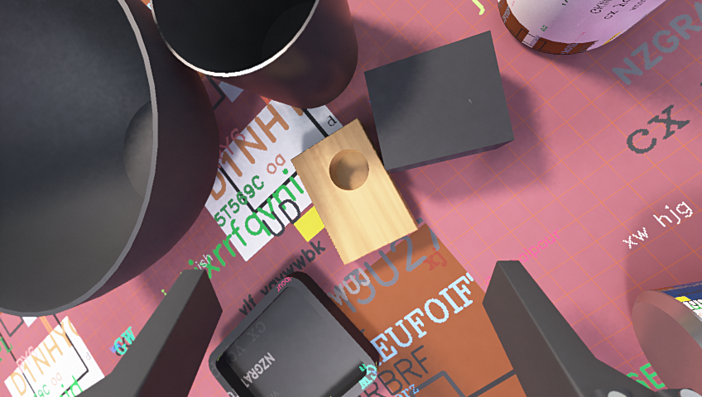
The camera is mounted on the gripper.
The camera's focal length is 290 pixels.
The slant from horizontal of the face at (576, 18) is 90°.
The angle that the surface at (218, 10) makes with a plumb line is 5°.
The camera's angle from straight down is 15°.
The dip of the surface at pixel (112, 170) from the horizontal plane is 45°.
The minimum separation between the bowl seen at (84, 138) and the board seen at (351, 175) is 3.9cm.
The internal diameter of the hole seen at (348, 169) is 2.3cm.
